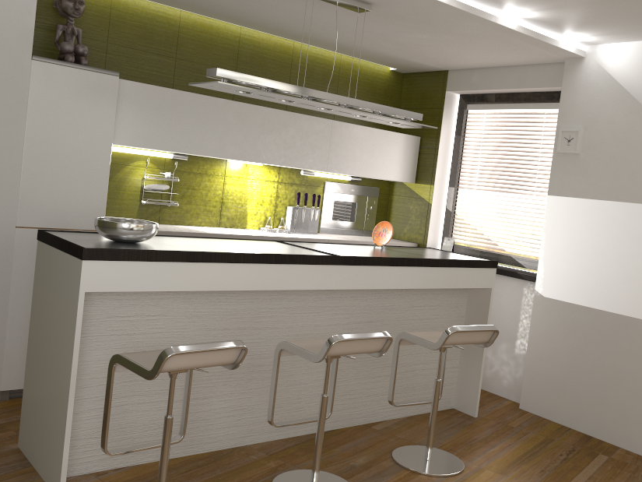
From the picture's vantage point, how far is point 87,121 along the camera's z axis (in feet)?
14.2

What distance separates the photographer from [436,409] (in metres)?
4.01

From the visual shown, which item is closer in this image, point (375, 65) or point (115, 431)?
point (115, 431)

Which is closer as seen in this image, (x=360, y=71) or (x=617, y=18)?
(x=617, y=18)

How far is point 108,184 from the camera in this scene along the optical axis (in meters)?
4.93

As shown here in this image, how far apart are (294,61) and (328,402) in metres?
3.12

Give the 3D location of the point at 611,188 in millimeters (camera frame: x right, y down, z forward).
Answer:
(2026, -369, 4774)

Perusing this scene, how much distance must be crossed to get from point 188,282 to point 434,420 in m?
1.67

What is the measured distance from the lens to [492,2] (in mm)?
4159

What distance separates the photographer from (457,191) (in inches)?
246

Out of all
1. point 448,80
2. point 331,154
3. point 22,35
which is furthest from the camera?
point 448,80

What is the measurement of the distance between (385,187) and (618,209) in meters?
2.38

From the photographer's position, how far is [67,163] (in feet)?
14.0

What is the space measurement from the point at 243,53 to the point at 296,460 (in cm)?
317

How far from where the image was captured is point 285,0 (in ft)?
14.3

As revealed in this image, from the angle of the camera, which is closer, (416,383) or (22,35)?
(22,35)

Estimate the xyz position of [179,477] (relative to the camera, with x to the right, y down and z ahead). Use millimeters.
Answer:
(-704, 1177, 3490)

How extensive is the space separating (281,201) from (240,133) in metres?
0.90

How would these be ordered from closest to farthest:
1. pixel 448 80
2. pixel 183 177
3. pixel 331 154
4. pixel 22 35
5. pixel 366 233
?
pixel 22 35 < pixel 183 177 < pixel 331 154 < pixel 448 80 < pixel 366 233

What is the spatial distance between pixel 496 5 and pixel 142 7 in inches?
97.1

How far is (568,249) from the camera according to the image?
198 inches

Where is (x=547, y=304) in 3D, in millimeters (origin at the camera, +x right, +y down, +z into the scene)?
(1691, 470, 5143)

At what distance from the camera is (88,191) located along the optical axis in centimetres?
438
